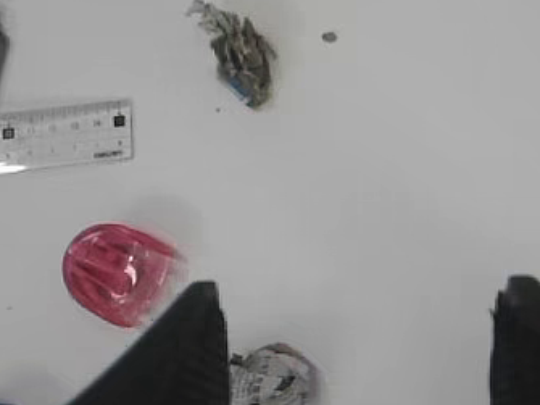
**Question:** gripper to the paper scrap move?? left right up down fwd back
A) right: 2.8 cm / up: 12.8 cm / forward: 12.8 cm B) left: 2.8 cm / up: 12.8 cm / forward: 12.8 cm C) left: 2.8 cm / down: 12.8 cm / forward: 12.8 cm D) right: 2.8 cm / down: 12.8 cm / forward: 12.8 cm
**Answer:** C

